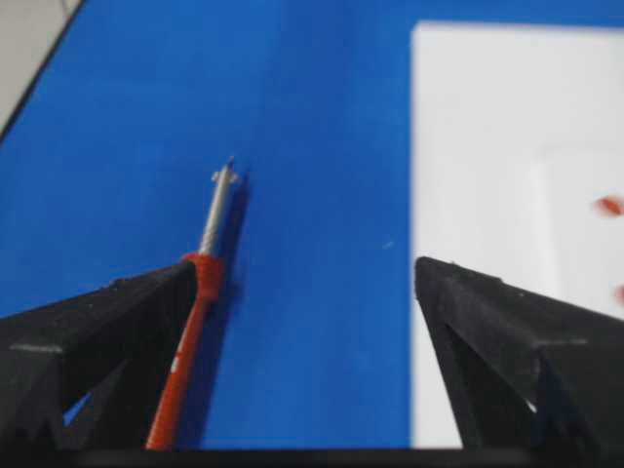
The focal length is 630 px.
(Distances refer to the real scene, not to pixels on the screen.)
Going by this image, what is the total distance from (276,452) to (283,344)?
0.274 m

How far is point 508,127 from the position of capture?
0.435 m

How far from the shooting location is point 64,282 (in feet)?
1.218

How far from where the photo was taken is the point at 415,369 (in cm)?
32.8

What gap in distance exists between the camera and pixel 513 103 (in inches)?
17.67

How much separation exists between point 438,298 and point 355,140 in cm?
31.5

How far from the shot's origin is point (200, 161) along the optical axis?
0.431m

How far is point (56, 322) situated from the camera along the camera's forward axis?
0.097 meters

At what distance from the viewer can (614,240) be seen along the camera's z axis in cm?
35.4

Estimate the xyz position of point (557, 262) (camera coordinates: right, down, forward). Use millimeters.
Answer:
(141, 11, 358)

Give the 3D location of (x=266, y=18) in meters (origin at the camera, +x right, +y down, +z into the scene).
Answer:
(-0.035, -0.189, 0.533)

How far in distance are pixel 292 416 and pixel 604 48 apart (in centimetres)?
36.9

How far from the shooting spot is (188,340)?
1.083 feet

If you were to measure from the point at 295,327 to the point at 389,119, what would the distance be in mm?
180

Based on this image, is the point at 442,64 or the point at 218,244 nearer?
the point at 218,244

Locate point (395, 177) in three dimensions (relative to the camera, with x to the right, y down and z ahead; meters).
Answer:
(0.058, -0.043, 0.417)

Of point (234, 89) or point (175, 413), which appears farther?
point (234, 89)

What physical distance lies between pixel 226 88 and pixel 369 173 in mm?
136

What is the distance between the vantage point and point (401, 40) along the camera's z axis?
0.503 m

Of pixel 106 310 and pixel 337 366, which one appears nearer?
pixel 106 310

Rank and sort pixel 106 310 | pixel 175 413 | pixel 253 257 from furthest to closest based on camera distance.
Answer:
pixel 253 257
pixel 175 413
pixel 106 310

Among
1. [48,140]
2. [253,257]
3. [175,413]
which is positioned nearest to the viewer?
[175,413]

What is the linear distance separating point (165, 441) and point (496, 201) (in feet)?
0.795
